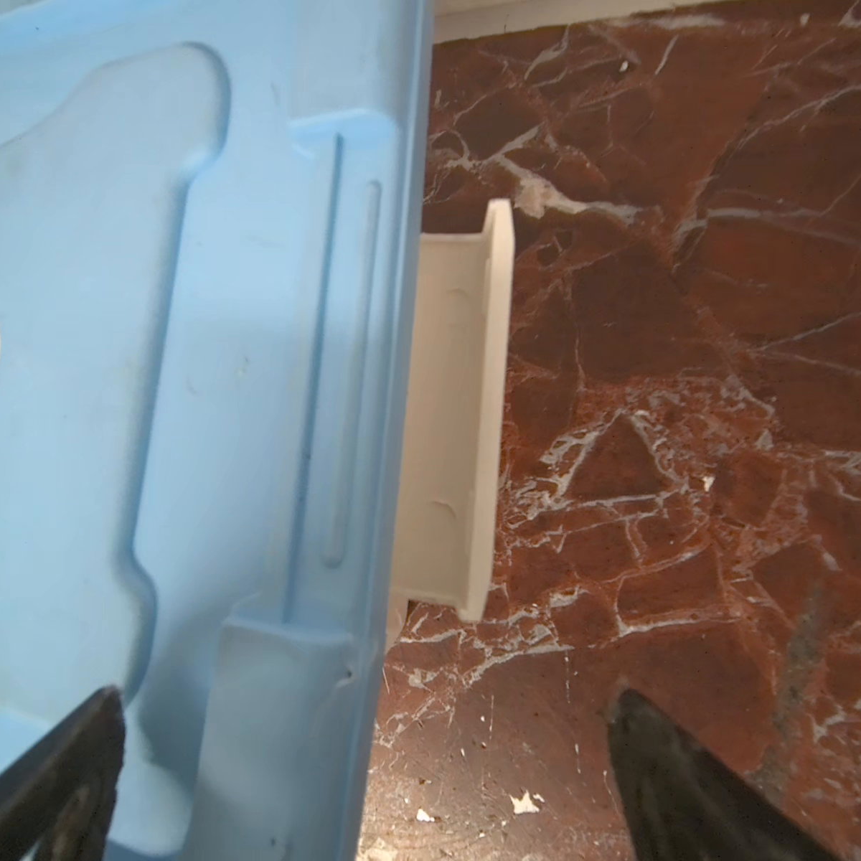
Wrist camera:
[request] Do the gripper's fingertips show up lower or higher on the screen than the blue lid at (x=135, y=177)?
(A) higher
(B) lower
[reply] B
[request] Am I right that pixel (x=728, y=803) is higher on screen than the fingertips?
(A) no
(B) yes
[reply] A
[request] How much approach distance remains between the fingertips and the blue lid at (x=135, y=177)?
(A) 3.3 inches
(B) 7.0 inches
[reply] A
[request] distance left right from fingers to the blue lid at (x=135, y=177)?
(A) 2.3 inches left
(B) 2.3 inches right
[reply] A
